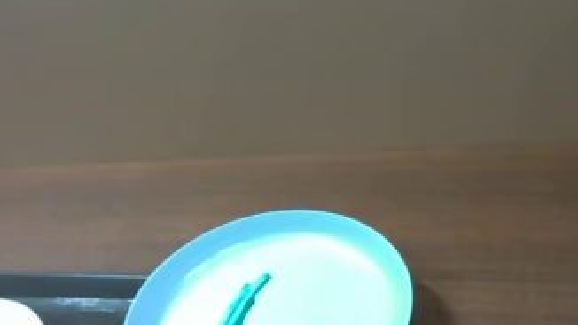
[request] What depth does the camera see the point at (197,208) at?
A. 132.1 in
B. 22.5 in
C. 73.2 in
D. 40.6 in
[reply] B
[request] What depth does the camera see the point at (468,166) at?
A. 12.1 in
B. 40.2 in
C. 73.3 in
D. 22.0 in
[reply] D
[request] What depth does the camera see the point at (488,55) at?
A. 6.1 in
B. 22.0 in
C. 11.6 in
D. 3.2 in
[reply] B
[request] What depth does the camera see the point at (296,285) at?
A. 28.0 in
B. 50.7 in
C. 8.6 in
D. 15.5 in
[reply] D
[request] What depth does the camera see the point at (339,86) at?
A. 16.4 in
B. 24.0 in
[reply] B
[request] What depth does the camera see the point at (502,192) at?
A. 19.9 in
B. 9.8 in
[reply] A
